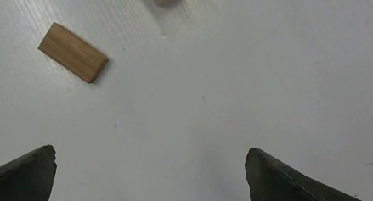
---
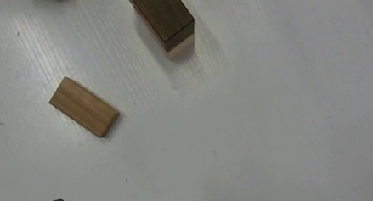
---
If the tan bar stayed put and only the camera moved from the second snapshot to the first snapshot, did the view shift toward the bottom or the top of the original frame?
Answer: the bottom
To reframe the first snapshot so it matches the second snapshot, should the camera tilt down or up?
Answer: up
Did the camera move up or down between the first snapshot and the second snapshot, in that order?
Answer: up
